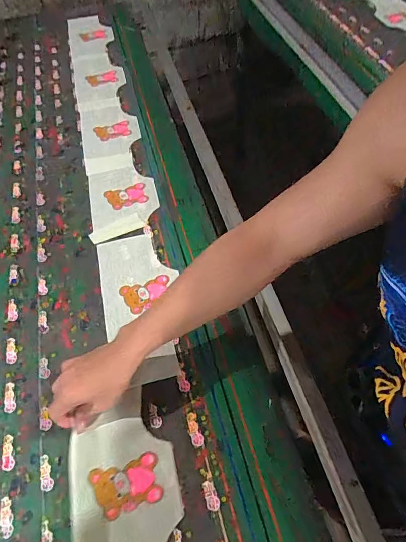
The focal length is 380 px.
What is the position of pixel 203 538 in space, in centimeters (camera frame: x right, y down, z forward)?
(0.1, 32.3, 45.4)

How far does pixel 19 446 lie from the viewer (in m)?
0.517

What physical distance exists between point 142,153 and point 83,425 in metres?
0.601

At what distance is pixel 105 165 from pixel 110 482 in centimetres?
61.8

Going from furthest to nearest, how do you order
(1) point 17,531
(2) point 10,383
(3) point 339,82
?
(3) point 339,82 > (2) point 10,383 > (1) point 17,531

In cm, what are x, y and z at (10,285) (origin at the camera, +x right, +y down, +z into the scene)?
(-33.9, 2.6, 66.2)

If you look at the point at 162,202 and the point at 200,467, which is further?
the point at 162,202

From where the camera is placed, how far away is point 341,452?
50.8cm

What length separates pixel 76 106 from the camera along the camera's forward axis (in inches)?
37.85

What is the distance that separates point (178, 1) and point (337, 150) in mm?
2190

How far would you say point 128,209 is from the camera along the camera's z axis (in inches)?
29.75

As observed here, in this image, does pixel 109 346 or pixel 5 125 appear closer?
pixel 109 346

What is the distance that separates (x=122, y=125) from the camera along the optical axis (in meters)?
0.918

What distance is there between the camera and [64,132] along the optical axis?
2.946ft

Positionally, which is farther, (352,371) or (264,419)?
(352,371)

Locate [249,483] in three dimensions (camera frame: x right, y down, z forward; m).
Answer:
(0.060, 0.274, 0.483)

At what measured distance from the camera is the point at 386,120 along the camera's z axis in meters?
0.317

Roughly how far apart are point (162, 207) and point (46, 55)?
70.7 cm

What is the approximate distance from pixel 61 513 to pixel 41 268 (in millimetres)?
391

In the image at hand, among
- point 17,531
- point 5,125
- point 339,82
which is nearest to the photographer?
point 17,531

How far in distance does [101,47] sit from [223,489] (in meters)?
1.231

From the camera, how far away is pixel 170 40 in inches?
82.12

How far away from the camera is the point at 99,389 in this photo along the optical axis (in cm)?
47.3
